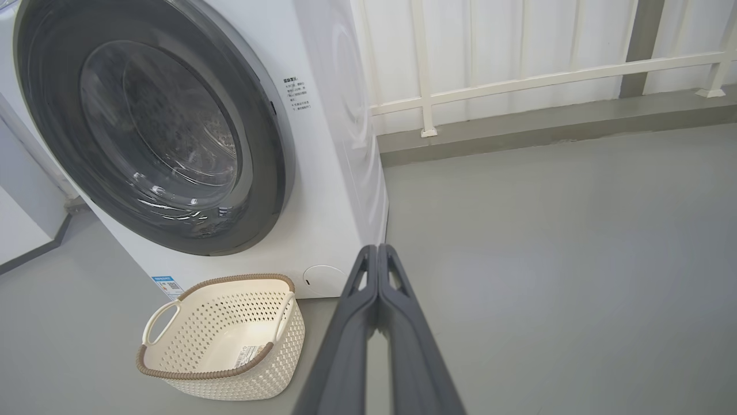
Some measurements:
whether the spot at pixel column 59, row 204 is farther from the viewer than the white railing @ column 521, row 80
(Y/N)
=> Y
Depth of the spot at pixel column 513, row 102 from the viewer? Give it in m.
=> It's roughly 1.208 metres from the lens.
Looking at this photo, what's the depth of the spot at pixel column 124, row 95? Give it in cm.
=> The depth is 46.3 centimetres.
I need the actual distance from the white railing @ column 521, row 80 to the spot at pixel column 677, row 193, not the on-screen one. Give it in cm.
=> I get 62.8 centimetres.
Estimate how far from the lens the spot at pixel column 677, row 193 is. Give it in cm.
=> Maybe 69.3 centimetres.
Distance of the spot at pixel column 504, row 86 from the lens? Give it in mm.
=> 1090 millimetres or so.
